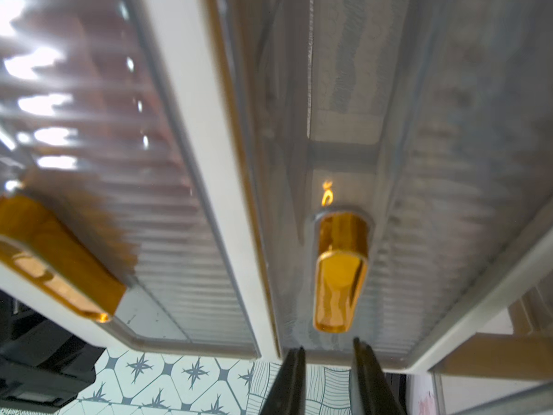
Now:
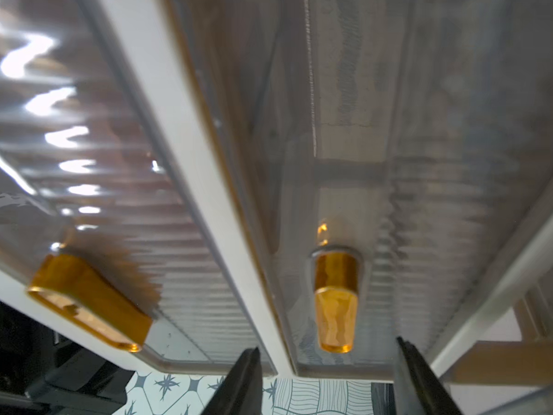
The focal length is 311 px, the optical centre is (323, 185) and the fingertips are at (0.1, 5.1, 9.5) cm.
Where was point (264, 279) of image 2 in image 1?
[259, 242]
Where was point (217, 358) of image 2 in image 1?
[196, 337]
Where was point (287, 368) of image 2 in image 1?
[272, 350]
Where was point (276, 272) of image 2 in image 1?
[270, 240]
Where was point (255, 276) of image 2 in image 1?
[250, 237]
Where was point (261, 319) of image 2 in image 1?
[250, 291]
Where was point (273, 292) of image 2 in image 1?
[267, 260]
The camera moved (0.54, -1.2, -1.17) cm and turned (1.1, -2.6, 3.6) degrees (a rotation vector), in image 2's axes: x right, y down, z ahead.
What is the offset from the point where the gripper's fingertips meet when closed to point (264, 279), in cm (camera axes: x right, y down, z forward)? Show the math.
Same point in image 1: (259, 242)
Lens distortion: small, but non-square pixels can throw off triangulation
Depth: about 8.8 cm
Right of the camera: about -1.7 cm
Down from the camera: about 2.5 cm
From the fingertips = (right, down, depth) - fingertips = (-1.7, 2.5, 8.8) - (0.1, 5.1, 9.5) = (-1.8, -2.6, -0.7) cm
Is that point where the fingertips would close? no
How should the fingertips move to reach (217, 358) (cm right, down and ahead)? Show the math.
Same point in image 1: (196, 337)
Lens distortion: small, but non-square pixels can throw off triangulation
Depth: about 15.4 cm
Right of the camera: about -5.3 cm
Down from the camera: about 8.0 cm
From the fingertips = (right, down, depth) - fingertips = (-5.3, 8.0, 15.4) - (0.1, 5.1, 9.5) = (-5.4, 2.9, 5.9) cm
Is that point where the fingertips would close? no
